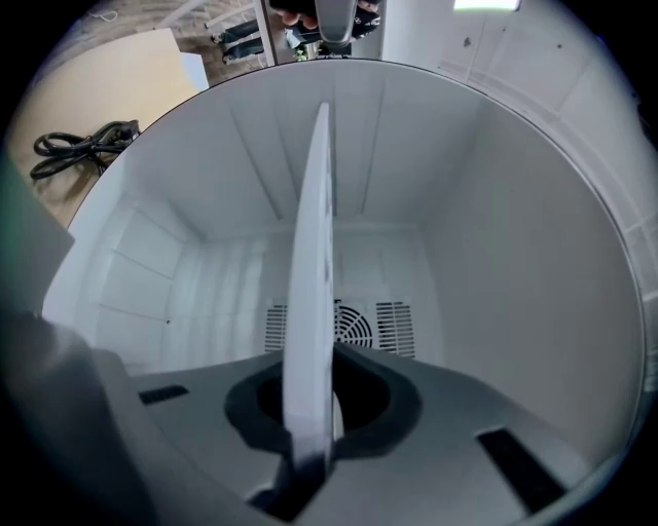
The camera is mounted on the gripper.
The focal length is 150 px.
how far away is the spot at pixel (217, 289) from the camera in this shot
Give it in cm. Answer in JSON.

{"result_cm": 20.7}

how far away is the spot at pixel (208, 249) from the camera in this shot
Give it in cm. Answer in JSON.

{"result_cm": 22.9}

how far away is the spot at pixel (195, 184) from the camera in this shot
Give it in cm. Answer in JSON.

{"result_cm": 14.3}

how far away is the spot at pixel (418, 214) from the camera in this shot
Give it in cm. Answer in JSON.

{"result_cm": 20.9}

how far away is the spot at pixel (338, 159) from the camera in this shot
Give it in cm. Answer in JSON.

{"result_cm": 14.2}

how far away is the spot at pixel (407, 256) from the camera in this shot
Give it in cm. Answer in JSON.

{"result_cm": 22.0}

